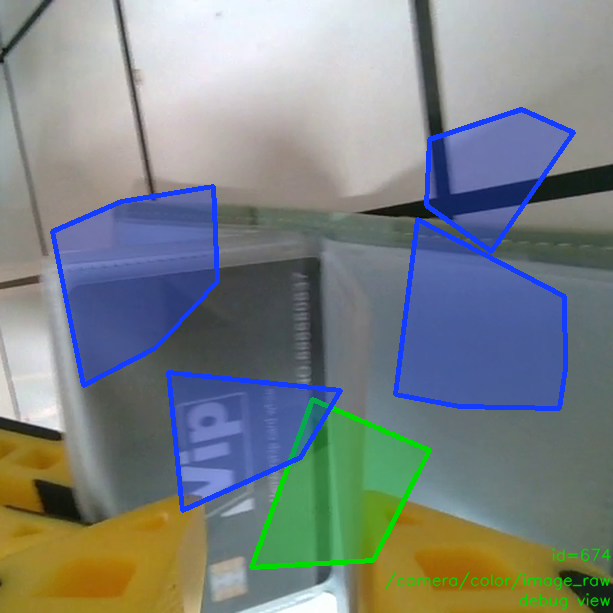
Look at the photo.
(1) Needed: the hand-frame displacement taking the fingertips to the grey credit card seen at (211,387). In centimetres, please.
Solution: 1.2cm left; 1.9cm up; 1.3cm forward
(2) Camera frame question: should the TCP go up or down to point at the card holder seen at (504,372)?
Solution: Up
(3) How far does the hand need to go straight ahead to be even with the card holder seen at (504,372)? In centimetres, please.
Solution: 1.0cm
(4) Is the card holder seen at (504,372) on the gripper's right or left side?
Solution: Right
